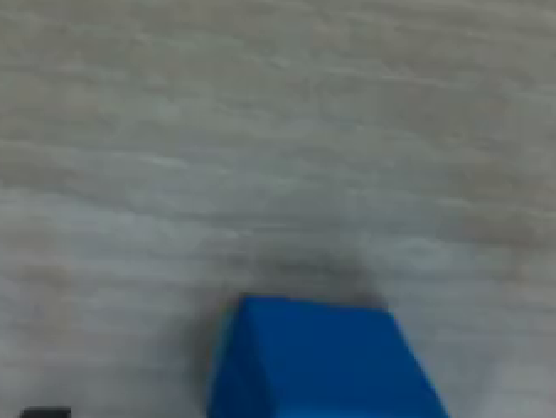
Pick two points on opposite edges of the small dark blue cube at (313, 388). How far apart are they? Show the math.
Real size ≈ 3.5 cm
Endpoints: (211, 388), (432, 388)
Size in pixels = 432 - 211 = 221 px
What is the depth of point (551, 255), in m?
0.16
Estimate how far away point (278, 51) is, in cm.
14.4
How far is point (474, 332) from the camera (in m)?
0.17
